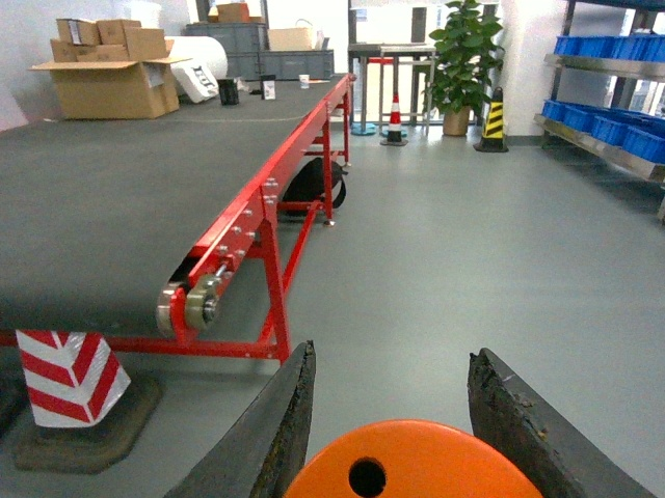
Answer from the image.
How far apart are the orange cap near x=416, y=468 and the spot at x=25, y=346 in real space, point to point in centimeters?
139.0 centimetres
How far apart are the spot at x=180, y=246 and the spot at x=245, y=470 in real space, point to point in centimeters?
74.3 centimetres
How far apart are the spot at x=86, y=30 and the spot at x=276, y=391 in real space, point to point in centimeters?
226.1 centimetres
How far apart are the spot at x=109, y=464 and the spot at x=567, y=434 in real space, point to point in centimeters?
146.8 centimetres
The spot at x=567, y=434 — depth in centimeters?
6.6 centimetres
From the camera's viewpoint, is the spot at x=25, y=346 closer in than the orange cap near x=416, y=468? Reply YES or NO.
NO
